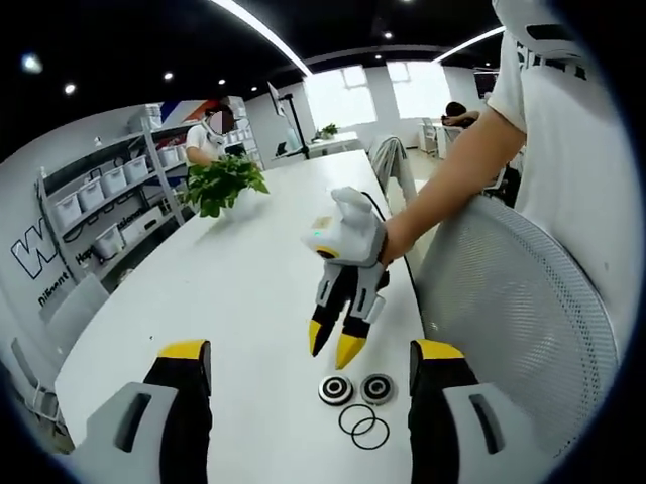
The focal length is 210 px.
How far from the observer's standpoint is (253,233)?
0.74 meters

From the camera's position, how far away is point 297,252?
55.5 cm

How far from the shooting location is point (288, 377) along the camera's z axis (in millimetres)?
268

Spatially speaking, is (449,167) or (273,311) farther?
(273,311)

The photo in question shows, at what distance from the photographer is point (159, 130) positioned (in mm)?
1825

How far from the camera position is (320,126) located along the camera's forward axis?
4.78 m

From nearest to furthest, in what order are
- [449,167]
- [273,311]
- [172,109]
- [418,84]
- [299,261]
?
[449,167] → [273,311] → [299,261] → [172,109] → [418,84]

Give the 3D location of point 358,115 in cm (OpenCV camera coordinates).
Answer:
(96.7, -318.0, 444.5)

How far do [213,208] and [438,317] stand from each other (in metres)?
0.87

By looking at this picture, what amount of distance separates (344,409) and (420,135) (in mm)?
5534

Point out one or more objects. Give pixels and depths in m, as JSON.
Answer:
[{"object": "wheels", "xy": [335, 389], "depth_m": 0.221}]

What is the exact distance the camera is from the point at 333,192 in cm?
22.7

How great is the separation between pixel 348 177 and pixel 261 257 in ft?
2.21

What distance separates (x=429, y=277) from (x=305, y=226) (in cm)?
43.5

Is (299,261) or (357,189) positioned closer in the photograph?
(299,261)

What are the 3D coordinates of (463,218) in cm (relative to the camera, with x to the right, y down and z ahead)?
(21.2, -4.1, 26.0)

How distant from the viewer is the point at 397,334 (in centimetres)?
28.7

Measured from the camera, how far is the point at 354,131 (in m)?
4.69
